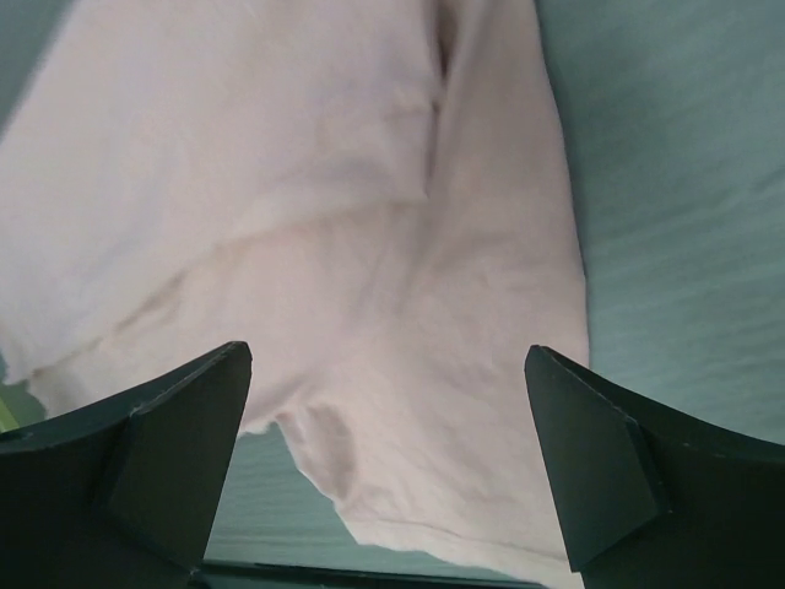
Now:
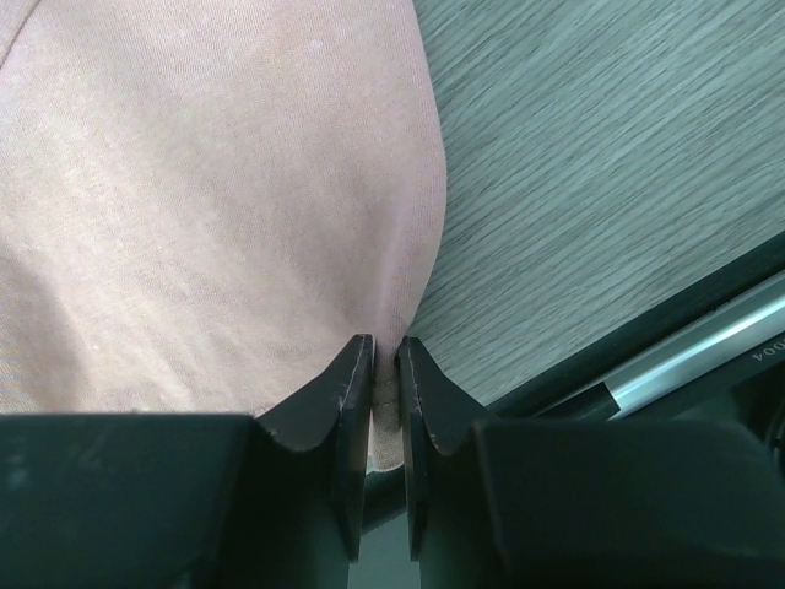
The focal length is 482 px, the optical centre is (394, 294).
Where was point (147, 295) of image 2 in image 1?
[399, 455]
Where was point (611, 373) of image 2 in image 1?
out of view
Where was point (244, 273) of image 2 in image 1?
[454, 470]
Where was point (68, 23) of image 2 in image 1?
[394, 335]
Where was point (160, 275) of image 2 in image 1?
[408, 451]
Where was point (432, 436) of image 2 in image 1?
on the gripper
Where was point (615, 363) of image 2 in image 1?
out of view
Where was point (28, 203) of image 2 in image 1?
[350, 393]
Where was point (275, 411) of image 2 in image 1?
on the gripper
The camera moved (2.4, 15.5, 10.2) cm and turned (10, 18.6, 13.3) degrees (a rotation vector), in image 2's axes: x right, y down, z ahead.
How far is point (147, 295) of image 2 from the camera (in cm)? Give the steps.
In image 1: (399, 455)
Lens distortion: small
Without the rotation = (399, 455) rotated by (-10, -18.6, -13.3) degrees = (286, 577)
Shift in y = 577 - 295 = 282 px
Pixels from centre = 577 - 294 = 283 px
Depth = (focal length × move down - pixels from centre × move ahead) / shift = (482 × 15.5 - 283 × 10.2) / 282 = (7471 - 2886.6) / 282 = 4584.4 / 282 = 16.3 cm
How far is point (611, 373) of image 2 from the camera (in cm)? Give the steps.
In image 1: out of view, so can't triangulate
Depth by eye ≈ 15.8 cm
